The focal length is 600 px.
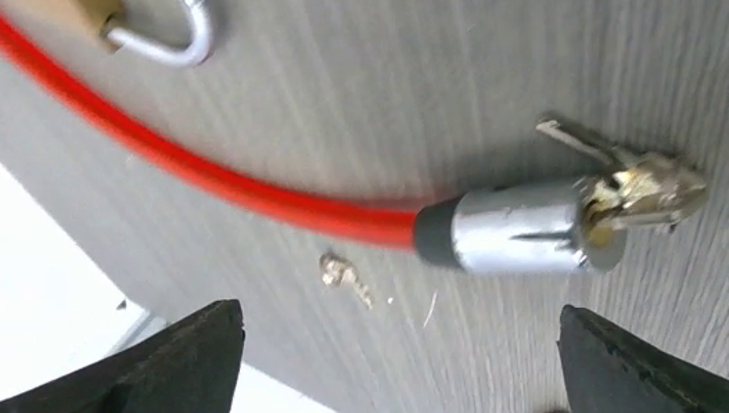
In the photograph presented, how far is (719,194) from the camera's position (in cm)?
13.2

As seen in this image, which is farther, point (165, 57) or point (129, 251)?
point (129, 251)

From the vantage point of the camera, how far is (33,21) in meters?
0.268

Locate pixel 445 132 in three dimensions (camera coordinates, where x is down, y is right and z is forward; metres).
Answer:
(-0.021, 0.023, 0.170)

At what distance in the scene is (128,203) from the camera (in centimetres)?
39.0

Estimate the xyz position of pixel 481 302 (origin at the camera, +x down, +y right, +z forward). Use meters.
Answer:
(0.038, 0.046, 0.231)

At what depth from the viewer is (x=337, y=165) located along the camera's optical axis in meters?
0.216

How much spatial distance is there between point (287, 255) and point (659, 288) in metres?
0.187

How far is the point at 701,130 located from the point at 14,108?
38.1 centimetres

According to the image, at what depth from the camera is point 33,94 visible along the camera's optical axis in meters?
0.338

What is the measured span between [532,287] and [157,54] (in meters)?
0.149

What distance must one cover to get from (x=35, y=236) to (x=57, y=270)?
0.152ft

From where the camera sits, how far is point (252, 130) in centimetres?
23.2

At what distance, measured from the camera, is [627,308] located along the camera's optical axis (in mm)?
181

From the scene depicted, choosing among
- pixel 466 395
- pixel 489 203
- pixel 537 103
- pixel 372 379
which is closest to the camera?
pixel 537 103

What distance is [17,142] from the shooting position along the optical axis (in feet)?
1.410

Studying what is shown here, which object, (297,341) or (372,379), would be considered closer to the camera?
(372,379)

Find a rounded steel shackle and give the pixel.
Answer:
(169, 4)
